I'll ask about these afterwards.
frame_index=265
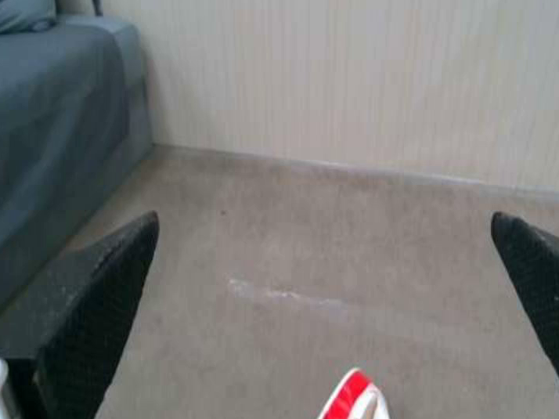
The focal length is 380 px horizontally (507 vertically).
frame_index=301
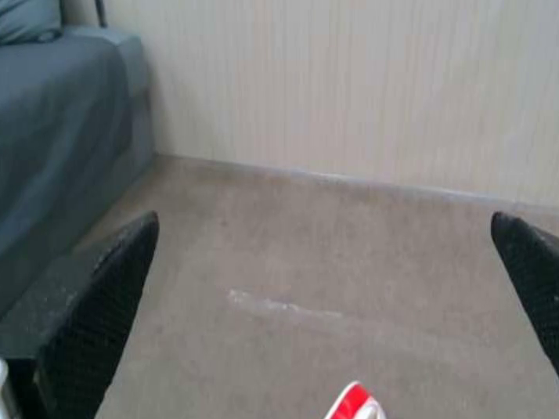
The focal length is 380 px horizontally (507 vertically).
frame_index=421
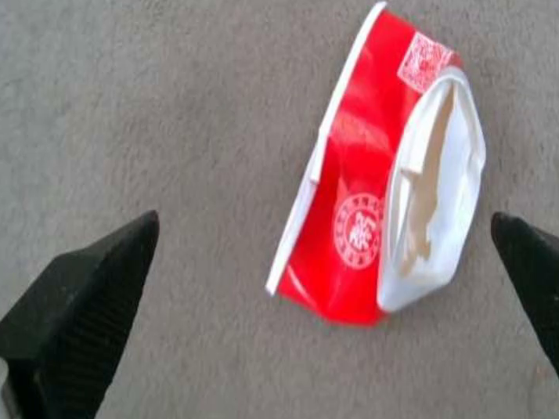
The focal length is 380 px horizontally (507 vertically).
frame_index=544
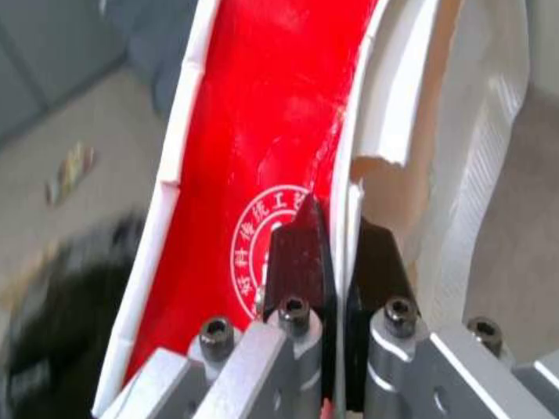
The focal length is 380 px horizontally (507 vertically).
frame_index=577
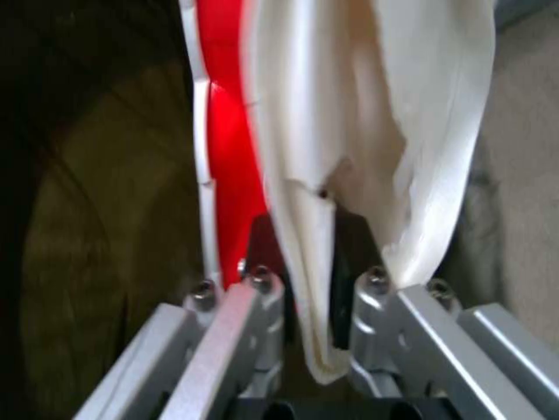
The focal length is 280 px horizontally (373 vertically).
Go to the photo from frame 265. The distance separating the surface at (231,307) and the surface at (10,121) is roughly 45.7 cm.
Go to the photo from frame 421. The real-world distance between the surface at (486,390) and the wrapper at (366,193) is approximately 12.1 cm.
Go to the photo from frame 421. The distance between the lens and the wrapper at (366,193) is 22.5 cm.
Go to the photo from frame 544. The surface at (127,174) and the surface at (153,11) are 40.2 cm apart.
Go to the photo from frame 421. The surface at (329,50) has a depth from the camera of 28.0 cm.
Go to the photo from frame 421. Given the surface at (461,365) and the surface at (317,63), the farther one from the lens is the surface at (317,63).
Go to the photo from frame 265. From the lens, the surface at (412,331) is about 68.1 cm away.
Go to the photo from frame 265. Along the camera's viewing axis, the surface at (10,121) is 67.3 cm out.
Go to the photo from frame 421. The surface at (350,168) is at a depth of 23.0 cm.
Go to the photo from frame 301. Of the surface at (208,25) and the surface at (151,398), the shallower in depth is the surface at (151,398).
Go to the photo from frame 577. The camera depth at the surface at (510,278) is 43.1 cm.
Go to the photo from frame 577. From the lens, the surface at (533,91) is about 53.5 cm away.
